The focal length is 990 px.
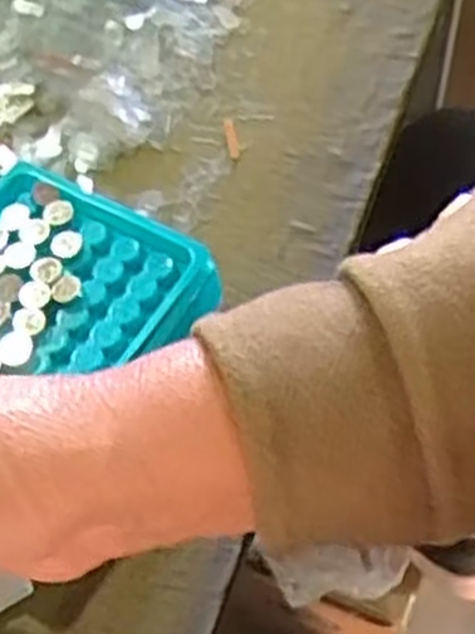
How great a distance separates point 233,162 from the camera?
43.8 centimetres

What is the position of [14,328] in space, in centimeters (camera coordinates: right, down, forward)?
(-8.1, 0.5, 35.6)

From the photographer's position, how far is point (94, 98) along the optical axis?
1.491ft

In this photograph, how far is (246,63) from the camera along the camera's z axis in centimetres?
47.0

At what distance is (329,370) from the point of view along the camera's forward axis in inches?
9.67

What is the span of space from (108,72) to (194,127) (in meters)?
0.049

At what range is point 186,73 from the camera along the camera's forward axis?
46.7cm

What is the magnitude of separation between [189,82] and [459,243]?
23.7 cm

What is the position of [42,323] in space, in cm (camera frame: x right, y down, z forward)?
(-7.1, 0.3, 35.9)

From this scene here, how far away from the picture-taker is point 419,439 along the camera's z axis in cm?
24.8

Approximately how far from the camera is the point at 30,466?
0.743 feet

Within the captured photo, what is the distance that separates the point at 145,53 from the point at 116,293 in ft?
0.494

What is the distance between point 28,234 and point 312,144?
136 mm

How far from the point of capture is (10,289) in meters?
0.366

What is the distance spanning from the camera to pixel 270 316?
25.4 cm

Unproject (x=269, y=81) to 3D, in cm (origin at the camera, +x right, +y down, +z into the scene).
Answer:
(1.5, -10.8, 46.5)
